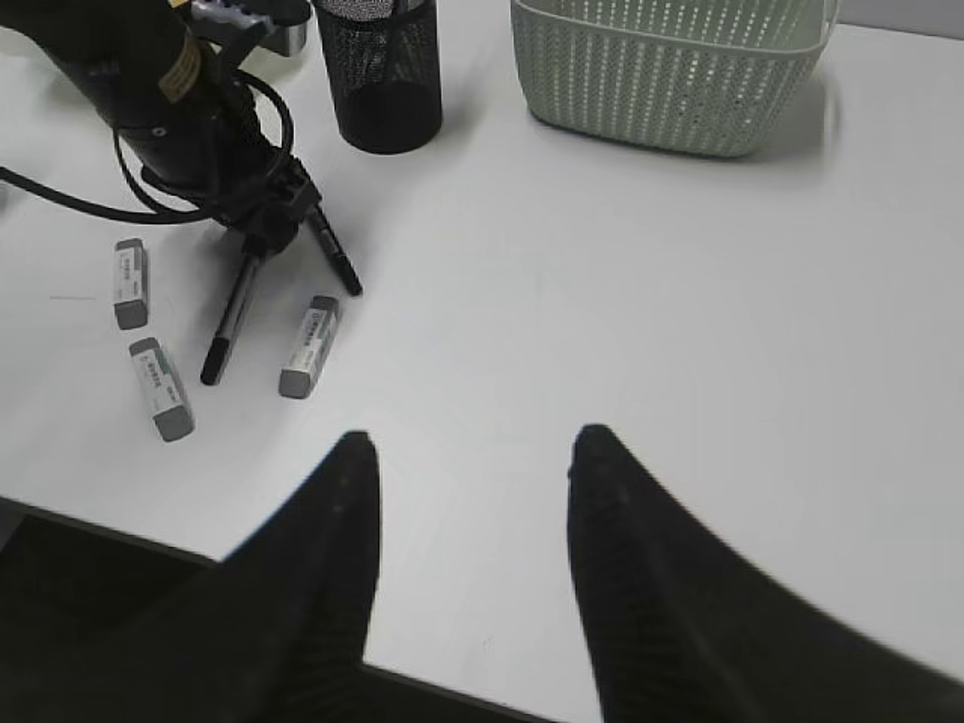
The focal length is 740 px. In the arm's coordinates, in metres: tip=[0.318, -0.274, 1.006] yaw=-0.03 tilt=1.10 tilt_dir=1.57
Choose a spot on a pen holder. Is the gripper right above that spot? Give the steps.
Pen holder: pixel (380, 77)
Spot straight below the gripper: below the image
Gap right in the image: about -0.064 m
Gap up in the image: about 0.364 m
Image right, in the arm's axes = (cos(yaw), sin(yaw)) = (cos(-0.03), sin(-0.03)) = (1.000, -0.030)
Image up, in the arm's axes = (-sin(yaw), cos(yaw)) = (0.030, 1.000)
Move = gap right * image right + gap up * image up = -0.064 * (1.000, -0.030) + 0.364 * (0.030, 1.000) = (-0.053, 0.366) m
Target = tip + move = (0.318, -0.274) + (-0.053, 0.366) = (0.265, 0.092) m
Distance to move = sqrt((-0.053)^2 + 0.366^2) = 0.370 m
Lined up (within 0.02 m)? 0.370 >= 0.02, so no
